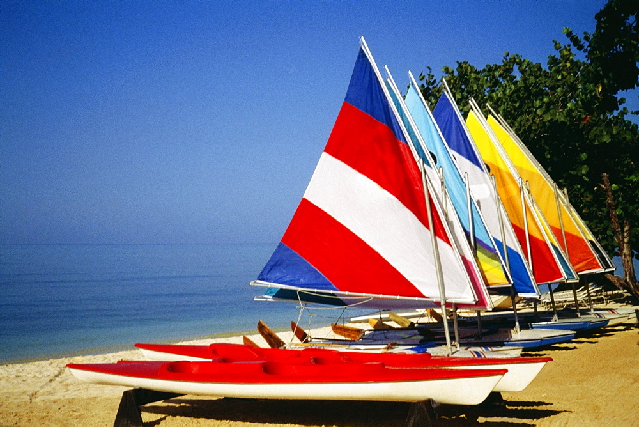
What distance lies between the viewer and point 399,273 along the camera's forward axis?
9.89 m

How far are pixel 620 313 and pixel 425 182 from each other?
10.1 metres

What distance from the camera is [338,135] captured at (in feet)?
36.9

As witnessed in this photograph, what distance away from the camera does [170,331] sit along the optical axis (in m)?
28.2

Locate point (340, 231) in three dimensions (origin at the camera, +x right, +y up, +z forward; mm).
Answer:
(423, -360, 10688)

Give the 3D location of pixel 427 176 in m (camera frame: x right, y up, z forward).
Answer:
(2.02, 0.70, 10.06)

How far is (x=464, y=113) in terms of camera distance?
26109mm

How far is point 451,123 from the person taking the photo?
14.9 m

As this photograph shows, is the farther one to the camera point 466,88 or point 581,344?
point 466,88

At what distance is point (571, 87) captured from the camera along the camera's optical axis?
22906 mm

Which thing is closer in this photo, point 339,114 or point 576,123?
point 339,114

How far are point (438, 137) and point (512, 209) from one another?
4067 mm

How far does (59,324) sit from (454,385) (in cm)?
2903

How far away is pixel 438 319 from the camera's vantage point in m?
17.4

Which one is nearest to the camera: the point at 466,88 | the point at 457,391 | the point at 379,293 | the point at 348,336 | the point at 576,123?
the point at 457,391

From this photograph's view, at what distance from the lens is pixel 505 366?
23.2ft

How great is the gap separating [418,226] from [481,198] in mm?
4882

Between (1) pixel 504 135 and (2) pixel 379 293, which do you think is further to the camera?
(1) pixel 504 135

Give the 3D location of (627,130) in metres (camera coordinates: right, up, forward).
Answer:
(10.93, 2.93, 19.16)

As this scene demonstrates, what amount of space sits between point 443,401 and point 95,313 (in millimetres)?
33012

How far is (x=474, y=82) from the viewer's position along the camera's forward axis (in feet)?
87.0

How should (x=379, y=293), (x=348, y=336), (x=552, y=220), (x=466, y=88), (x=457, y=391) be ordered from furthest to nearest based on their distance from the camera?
1. (x=466, y=88)
2. (x=552, y=220)
3. (x=348, y=336)
4. (x=379, y=293)
5. (x=457, y=391)

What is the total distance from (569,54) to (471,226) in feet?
54.4
